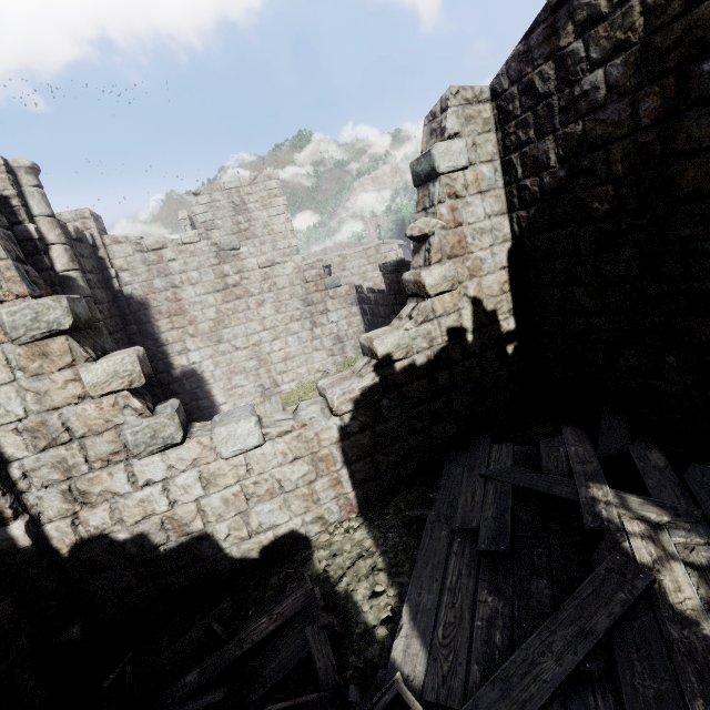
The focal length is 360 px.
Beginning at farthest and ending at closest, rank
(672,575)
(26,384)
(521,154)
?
(521,154)
(26,384)
(672,575)

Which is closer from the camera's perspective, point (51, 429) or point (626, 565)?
point (626, 565)

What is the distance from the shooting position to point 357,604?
15.1ft

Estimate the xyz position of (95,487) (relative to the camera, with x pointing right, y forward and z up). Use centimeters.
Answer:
(-352, 482, -180)

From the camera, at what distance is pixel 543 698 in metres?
2.90

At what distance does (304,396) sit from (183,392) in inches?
183

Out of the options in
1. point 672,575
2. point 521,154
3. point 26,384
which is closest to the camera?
point 672,575

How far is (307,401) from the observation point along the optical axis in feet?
19.7

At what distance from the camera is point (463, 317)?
21.6 ft

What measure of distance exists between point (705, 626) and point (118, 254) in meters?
15.7

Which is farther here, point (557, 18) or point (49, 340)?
point (557, 18)

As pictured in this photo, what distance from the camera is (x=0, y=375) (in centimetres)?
435

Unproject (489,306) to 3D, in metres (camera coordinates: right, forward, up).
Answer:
(2.57, 6.77, 0.92)

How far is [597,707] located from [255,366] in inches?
520

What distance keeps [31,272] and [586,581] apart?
25.1ft

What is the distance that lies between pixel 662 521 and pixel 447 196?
214 inches

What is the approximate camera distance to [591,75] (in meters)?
4.71

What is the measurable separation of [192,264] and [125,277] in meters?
2.24

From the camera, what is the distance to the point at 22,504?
4539 mm

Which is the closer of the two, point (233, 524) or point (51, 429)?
point (51, 429)

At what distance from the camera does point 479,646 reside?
349cm

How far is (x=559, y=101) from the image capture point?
5.18 meters

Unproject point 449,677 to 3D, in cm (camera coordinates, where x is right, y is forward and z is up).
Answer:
(89, 332, -302)
